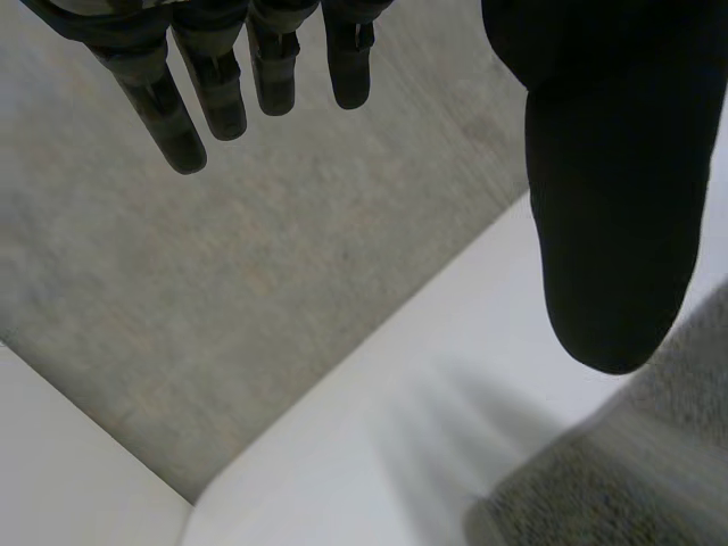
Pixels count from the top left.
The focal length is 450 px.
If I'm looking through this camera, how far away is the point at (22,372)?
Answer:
Approximately 489 mm
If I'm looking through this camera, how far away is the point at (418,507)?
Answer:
Approximately 278 mm
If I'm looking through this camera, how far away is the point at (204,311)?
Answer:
Approximately 543 mm
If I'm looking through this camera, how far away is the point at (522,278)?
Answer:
Approximately 419 mm
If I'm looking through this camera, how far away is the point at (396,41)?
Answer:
Approximately 545 mm
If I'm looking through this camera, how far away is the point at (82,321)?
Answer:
Approximately 520 mm
